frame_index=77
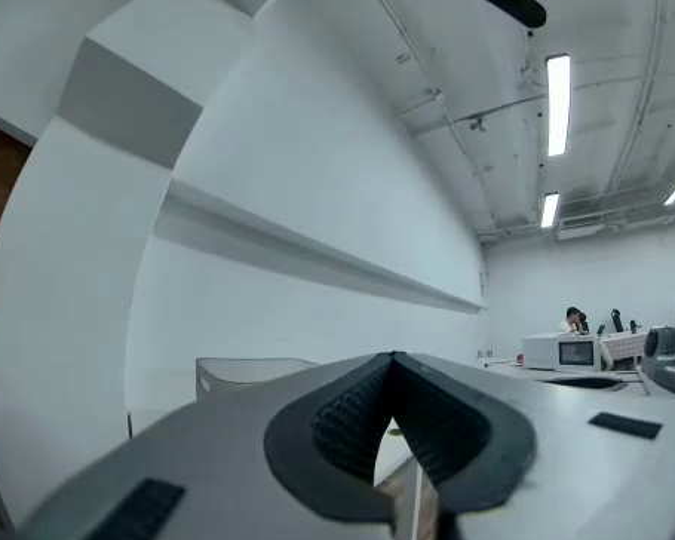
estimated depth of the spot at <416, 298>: 1.90 meters
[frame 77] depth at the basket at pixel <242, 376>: 0.52 meters
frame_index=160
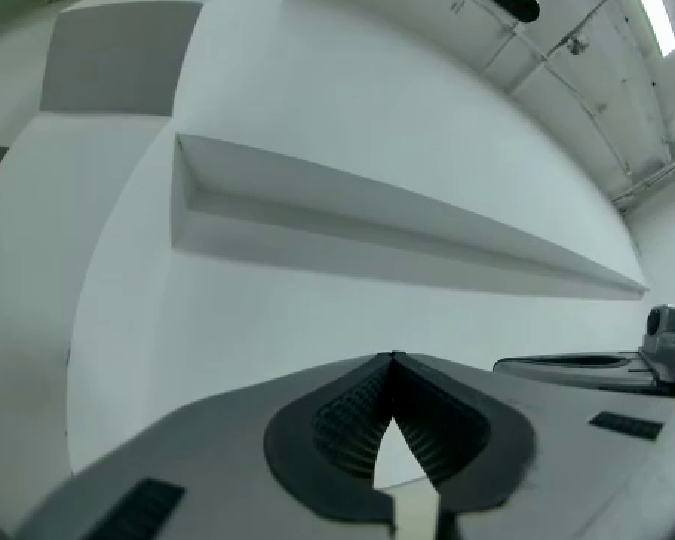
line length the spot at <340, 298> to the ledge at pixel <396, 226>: 0.23 meters
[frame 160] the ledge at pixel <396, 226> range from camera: 0.54 meters
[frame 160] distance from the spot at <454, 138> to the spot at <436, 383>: 0.71 meters
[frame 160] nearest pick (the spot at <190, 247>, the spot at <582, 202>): the spot at <190, 247>
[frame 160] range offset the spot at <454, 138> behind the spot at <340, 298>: 0.08 meters
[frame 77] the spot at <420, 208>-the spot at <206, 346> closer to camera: the spot at <206, 346>
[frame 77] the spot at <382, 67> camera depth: 1.39 meters
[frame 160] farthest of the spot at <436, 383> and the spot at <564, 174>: the spot at <564, 174>
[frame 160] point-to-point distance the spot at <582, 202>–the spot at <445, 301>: 1.40 meters
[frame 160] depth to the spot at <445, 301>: 0.52 meters
